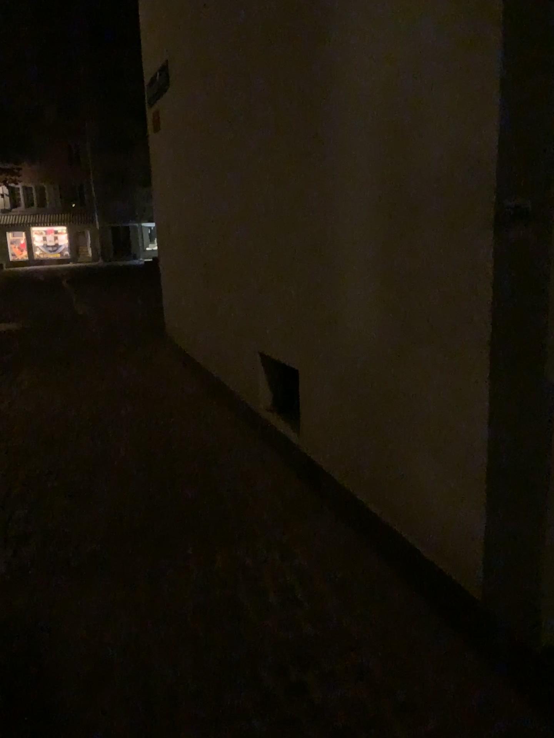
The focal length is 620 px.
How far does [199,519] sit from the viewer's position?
115 inches

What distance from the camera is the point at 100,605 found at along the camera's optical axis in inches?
90.5

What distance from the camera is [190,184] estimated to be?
484cm

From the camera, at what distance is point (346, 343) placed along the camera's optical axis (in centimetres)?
266

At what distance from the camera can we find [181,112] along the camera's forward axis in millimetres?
4863

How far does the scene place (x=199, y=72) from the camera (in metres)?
4.28

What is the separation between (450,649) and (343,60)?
2.17 meters

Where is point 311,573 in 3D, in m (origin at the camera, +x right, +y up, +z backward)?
(0.14, -0.84, -2.44)

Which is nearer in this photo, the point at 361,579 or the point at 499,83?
the point at 499,83

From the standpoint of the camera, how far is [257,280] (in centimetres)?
364

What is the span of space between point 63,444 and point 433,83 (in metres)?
3.08

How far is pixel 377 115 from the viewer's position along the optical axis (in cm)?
220

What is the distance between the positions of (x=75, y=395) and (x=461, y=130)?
3.94 metres

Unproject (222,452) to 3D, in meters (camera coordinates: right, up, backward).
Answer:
(-0.32, -0.55, -3.68)

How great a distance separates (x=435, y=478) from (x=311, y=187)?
1.43 meters

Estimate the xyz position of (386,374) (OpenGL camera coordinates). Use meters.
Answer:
(0.43, -0.05, -2.36)

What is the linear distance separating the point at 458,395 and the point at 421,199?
0.65 meters

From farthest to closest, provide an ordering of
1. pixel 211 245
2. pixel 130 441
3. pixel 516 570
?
pixel 211 245, pixel 130 441, pixel 516 570

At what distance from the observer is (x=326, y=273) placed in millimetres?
2771

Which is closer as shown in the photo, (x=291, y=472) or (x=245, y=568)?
(x=245, y=568)

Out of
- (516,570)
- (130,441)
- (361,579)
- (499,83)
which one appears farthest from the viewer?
(130,441)

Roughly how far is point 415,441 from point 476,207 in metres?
0.85

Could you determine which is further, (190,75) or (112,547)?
(190,75)
